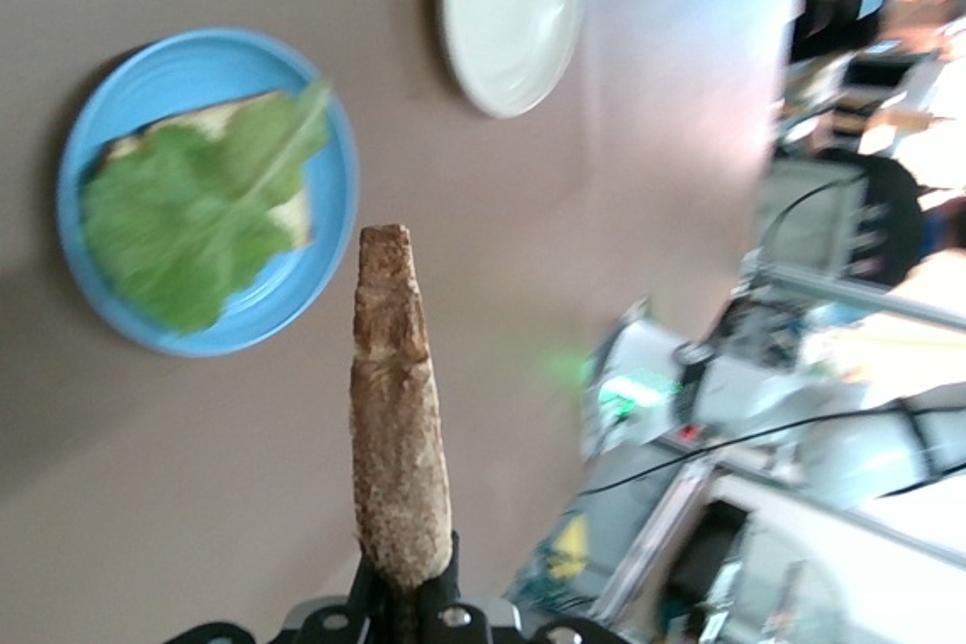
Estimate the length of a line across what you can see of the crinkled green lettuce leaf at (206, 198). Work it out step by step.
Physical size ≈ 18.6 cm
Edges: (113, 288), (325, 85)
Size in pixels = √((325 − 113)² + (288 − 85)²) = 294 px
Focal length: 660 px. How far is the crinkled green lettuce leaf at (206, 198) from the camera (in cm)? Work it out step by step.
Depth = focal length × physical size / size in pixels = 660 × 18.6 / 294 = 41.8 cm
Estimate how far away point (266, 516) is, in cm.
55.3
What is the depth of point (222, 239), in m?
0.40
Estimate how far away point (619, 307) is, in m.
1.03
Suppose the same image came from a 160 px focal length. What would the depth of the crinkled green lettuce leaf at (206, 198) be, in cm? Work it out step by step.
Depth = focal length × physical size / size in pixels = 160 × 18.6 / 294 = 10.1 cm
